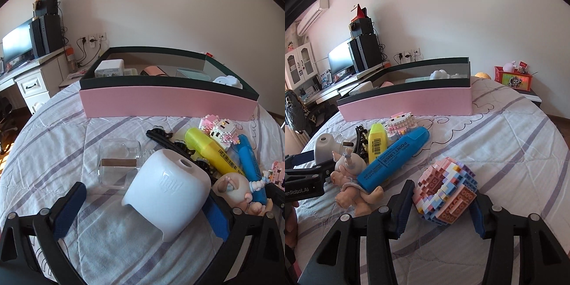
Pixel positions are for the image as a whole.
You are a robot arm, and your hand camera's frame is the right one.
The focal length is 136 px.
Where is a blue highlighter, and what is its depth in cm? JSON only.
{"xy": [395, 158], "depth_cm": 13.1}
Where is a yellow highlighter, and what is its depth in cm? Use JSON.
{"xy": [377, 142], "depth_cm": 16.1}
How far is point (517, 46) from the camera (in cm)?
81.5
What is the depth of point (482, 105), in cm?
21.0
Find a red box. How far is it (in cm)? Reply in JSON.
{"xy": [515, 80], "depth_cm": 91.0}
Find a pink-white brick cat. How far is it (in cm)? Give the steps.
Pixel: (401, 126)
Edge pixels: (386, 132), (414, 115)
Apparent span = √((414 − 386)² + (132 − 115)²) = 33 px
Real span ≈ 4.2 cm
Depth = focal length × real span ÷ apparent span = 136 × 4.2 ÷ 33 = 17.3 cm
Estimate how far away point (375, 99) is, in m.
0.205
